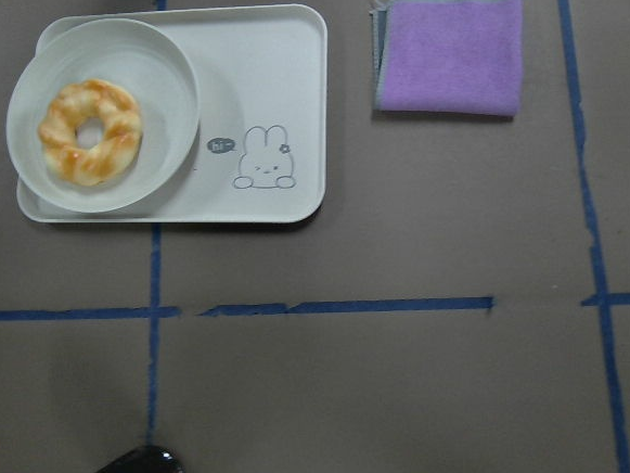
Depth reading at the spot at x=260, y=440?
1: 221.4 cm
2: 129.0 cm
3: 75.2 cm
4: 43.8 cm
4: 43.8 cm
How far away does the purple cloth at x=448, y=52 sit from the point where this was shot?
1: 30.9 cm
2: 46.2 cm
2: 46.2 cm
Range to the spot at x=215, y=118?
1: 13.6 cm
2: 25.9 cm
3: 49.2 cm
3: 49.2 cm
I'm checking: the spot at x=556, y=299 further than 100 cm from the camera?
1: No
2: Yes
1: No
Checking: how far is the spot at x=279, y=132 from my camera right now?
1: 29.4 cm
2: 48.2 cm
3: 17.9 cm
2: 48.2 cm
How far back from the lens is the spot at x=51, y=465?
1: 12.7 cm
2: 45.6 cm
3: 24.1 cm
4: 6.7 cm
2: 45.6 cm
